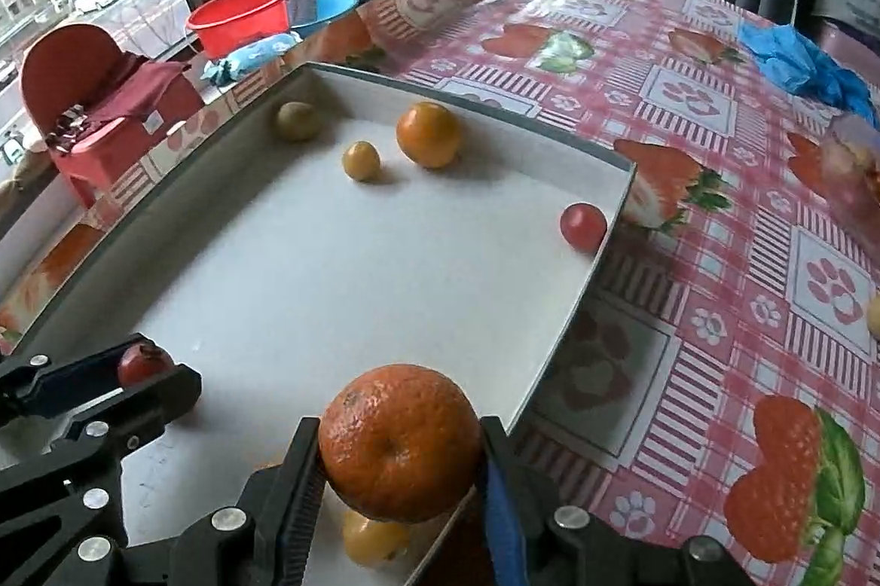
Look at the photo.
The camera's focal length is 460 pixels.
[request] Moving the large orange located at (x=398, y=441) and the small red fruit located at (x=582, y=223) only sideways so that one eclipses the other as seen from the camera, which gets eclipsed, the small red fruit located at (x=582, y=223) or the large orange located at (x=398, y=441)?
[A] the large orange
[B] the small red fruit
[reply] [B] the small red fruit
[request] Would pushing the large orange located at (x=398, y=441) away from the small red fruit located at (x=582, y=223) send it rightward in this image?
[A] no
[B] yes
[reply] [A] no
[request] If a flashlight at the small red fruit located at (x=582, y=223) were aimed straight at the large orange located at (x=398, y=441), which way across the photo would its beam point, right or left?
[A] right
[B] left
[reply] [B] left
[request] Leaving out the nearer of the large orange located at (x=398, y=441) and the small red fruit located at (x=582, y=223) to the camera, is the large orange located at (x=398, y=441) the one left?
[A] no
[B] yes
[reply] [A] no
